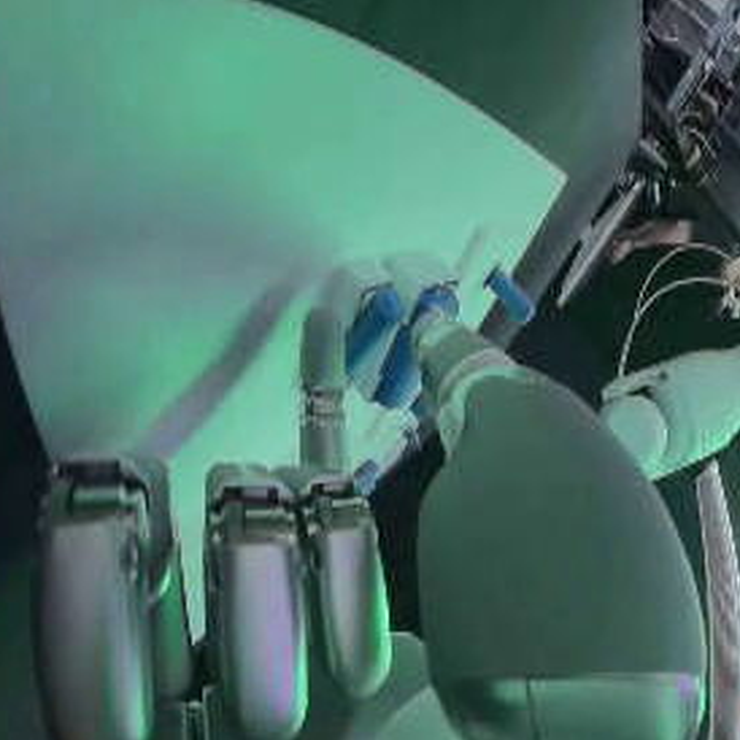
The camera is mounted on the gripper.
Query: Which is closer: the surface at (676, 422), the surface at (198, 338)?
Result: The surface at (198, 338)
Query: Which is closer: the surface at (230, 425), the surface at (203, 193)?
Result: The surface at (203, 193)
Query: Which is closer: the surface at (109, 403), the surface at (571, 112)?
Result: The surface at (109, 403)
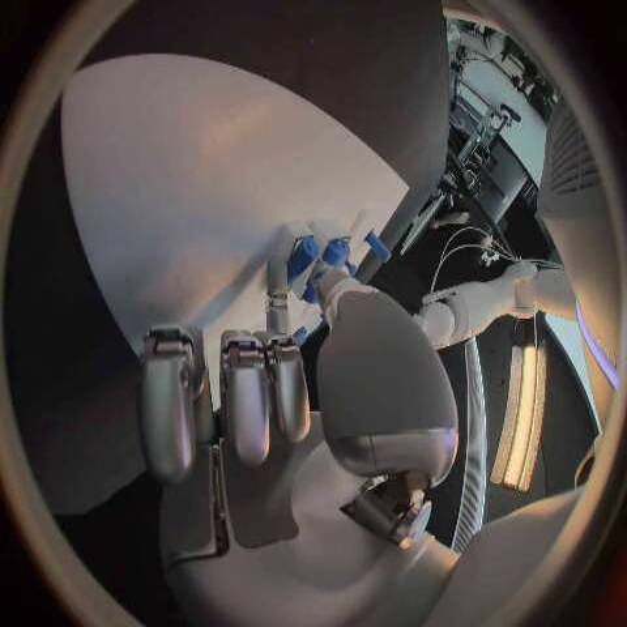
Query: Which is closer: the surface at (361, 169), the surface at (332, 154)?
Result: The surface at (332, 154)
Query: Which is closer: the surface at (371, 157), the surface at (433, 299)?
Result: The surface at (371, 157)
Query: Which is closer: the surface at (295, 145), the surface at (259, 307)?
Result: The surface at (295, 145)
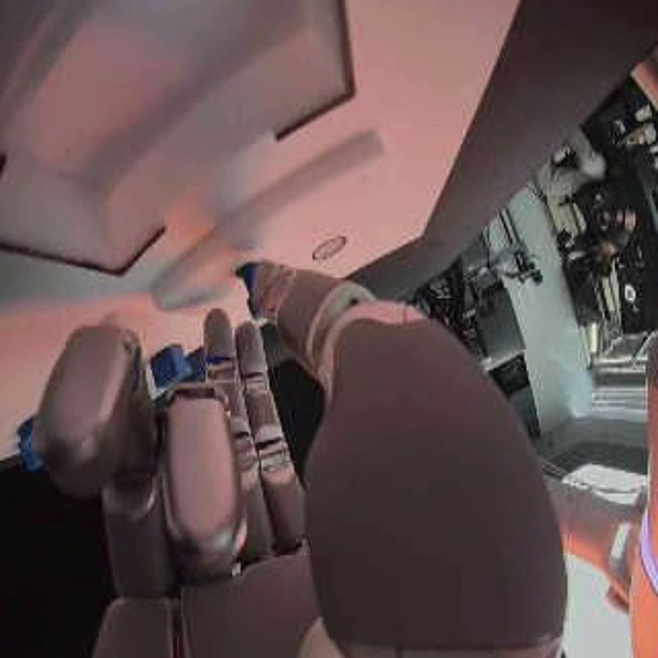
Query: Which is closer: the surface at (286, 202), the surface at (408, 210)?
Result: The surface at (286, 202)
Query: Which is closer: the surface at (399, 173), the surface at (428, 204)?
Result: The surface at (399, 173)
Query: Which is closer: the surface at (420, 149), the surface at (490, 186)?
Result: The surface at (420, 149)
